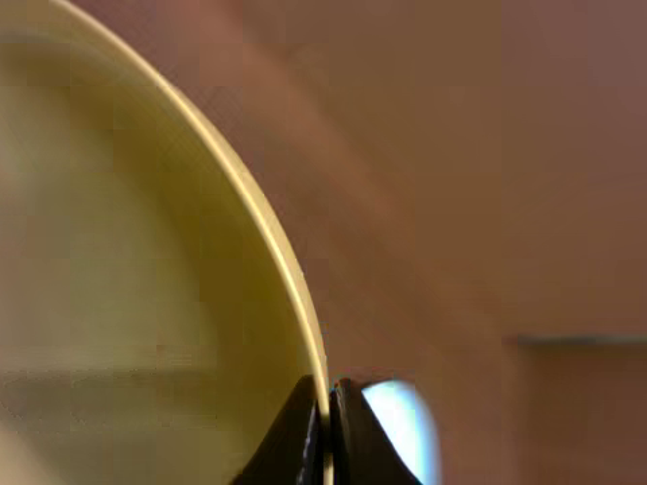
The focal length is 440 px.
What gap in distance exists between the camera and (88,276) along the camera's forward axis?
0.114 metres

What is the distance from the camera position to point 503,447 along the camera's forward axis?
655mm

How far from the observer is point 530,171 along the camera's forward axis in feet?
1.591

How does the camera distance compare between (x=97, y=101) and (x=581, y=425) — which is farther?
(x=581, y=425)

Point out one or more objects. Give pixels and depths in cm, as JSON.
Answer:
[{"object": "yellow-green plate", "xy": [100, 256], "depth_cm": 11.2}]

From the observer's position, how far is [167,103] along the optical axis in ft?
0.307

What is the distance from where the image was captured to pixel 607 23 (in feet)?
1.108

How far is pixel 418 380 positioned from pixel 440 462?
0.342 ft

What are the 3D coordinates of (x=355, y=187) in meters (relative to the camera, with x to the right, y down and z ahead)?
(0.034, -0.059, 0.475)

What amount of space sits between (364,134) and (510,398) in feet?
1.650

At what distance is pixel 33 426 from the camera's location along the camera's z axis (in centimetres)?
12.8

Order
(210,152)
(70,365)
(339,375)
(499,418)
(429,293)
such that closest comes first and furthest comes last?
(210,152) < (70,365) < (339,375) < (429,293) < (499,418)

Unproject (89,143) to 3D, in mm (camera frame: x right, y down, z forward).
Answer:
(-57, -24, 106)

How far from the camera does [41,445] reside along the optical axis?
12.8 centimetres

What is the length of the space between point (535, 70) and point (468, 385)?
411 mm

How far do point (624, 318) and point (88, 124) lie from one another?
0.800 m

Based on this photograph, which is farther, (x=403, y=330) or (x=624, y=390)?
(x=624, y=390)

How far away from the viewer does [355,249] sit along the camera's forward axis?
18.04 inches
